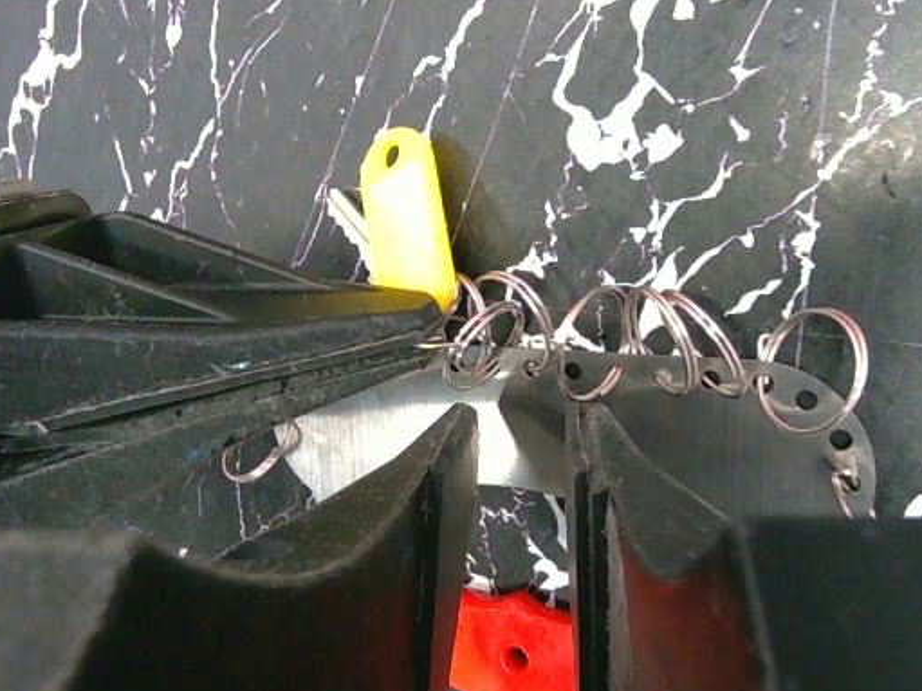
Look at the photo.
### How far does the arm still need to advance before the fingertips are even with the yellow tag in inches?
1.6

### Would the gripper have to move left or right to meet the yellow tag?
left

